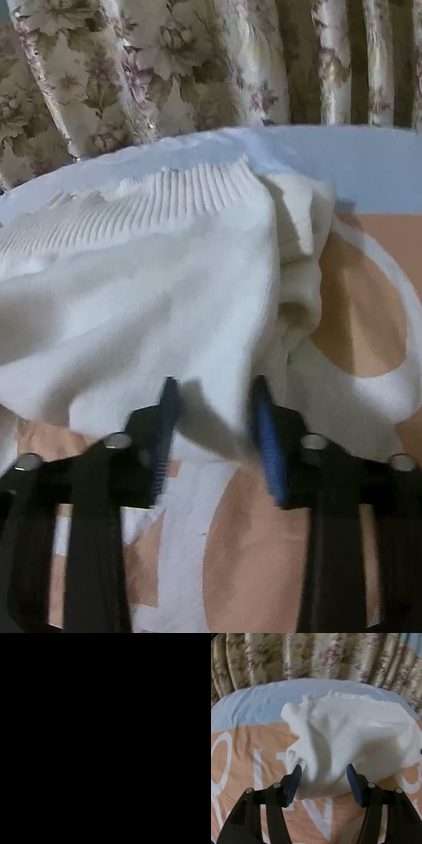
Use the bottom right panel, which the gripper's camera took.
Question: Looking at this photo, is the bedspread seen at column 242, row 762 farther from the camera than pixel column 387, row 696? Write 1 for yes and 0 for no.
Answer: 0

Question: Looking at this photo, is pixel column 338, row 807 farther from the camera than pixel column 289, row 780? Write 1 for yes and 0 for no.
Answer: 1

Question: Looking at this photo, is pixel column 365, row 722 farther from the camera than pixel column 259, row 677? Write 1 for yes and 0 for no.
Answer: 0

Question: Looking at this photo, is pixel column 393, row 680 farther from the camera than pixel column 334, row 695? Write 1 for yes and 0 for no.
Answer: 1

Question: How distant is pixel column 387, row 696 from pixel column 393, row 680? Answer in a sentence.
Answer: Measured in 3D, the distance from pixel column 393, row 680 to pixel column 387, row 696 is 357 millimeters.

